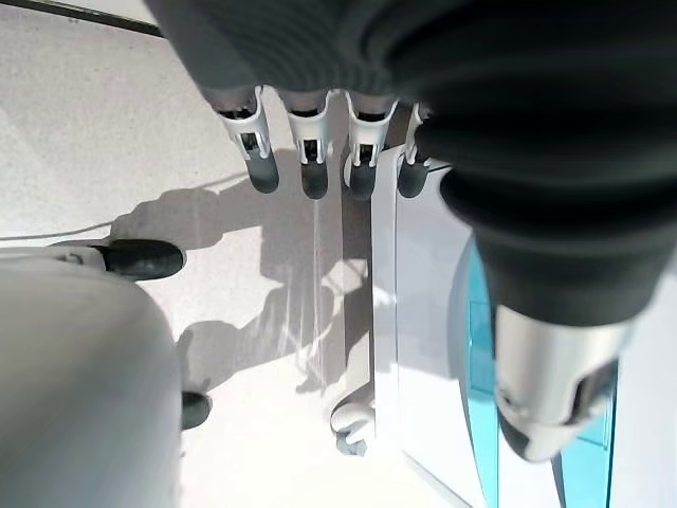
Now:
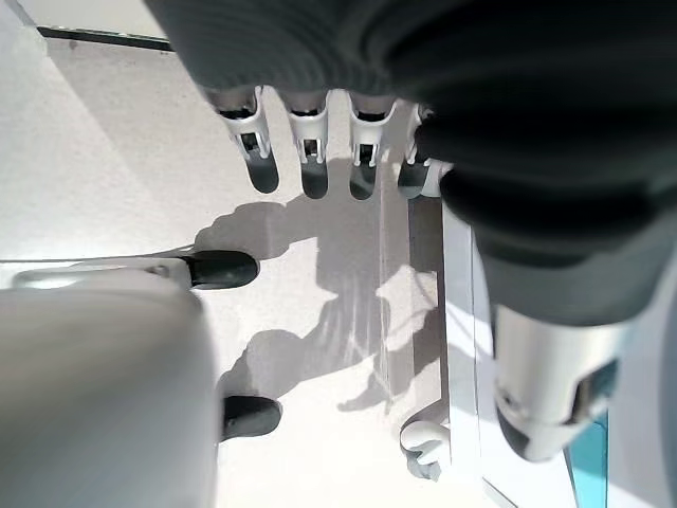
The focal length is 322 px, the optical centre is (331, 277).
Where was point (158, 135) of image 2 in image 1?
[64, 111]
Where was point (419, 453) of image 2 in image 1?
[347, 433]
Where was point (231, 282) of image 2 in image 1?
[152, 273]
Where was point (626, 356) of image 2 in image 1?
hidden
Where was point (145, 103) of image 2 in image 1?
[49, 73]
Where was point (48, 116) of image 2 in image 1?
out of view
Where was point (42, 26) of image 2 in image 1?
out of view
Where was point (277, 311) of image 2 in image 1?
[207, 303]
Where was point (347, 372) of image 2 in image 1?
[281, 361]
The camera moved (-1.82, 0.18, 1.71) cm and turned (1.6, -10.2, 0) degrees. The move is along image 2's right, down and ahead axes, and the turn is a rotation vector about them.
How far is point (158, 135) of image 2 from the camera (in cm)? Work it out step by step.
Match in image 1: (64, 111)
Lens distortion: small
With the camera's turn undone = (64, 111) rotated by (-1.6, 10.2, 0) degrees = (152, 140)
Shift in x = 152 - 158 = -6 px, too small to triangulate
Estimated depth ≈ 56.0 cm
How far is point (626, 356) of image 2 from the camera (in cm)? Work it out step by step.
Match in image 1: hidden, so can't triangulate
Estimated depth ≈ 30.4 cm
